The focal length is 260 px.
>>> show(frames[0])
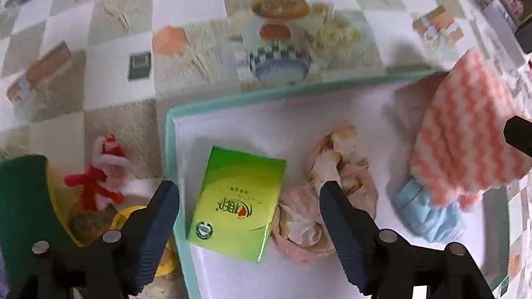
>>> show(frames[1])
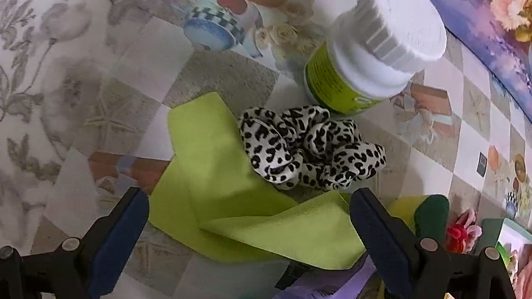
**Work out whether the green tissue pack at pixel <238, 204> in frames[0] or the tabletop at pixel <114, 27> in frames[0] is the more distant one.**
the tabletop

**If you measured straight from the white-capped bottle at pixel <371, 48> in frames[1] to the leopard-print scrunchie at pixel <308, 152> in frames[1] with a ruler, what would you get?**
7.7 cm

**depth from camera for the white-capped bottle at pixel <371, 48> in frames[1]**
10.8 cm

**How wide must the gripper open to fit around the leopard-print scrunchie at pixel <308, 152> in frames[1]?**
5.3 cm

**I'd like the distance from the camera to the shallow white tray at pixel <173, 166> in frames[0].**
15.2 cm

